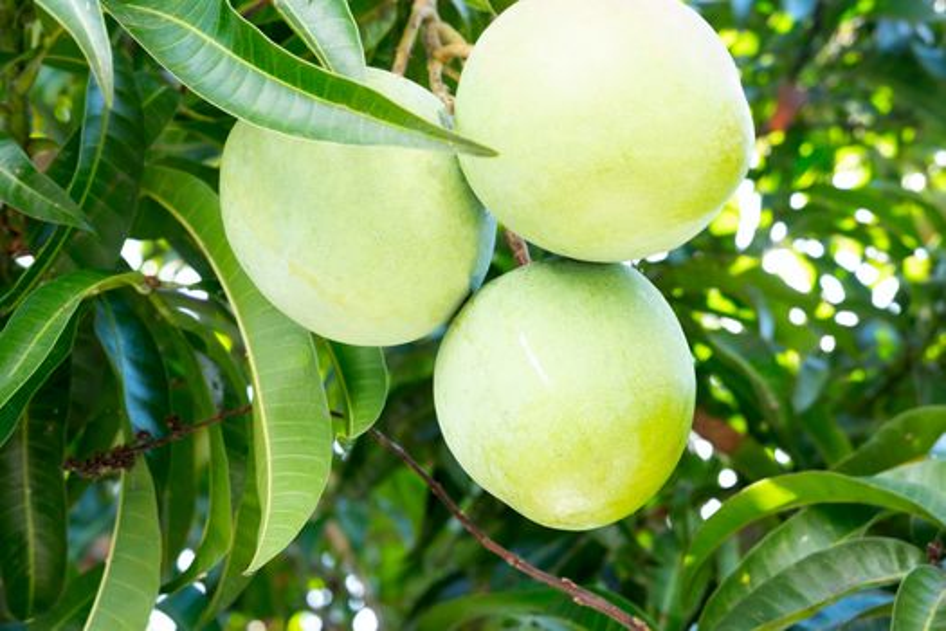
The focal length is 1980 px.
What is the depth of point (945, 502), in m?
0.754
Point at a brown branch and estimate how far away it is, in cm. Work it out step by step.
Location: (145, 446)
Edges: (65, 469), (251, 406)
Apparent size = √((251 − 65)² + (469 − 406)²) = 196 px
Physical size ≈ 7.4 cm
Depth = focal length × physical size ÷ apparent size = 1980 × 7.4 ÷ 196 = 74.8 cm
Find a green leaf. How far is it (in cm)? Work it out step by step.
Location: (272, 374)
Edges: (190, 175), (309, 514)
Apparent size = √((309 − 190)² + (514 − 175)²) = 359 px
Physical size ≈ 12.0 cm
Depth = focal length × physical size ÷ apparent size = 1980 × 12.0 ÷ 359 = 66.2 cm
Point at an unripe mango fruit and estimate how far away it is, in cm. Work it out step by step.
Location: (354, 229)
Edges: (220, 179), (483, 273)
Apparent size = √((483 − 220)² + (273 − 179)²) = 279 px
Physical size ≈ 9.0 cm
Depth = focal length × physical size ÷ apparent size = 1980 × 9.0 ÷ 279 = 63.9 cm
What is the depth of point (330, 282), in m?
0.633
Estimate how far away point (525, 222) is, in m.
0.626
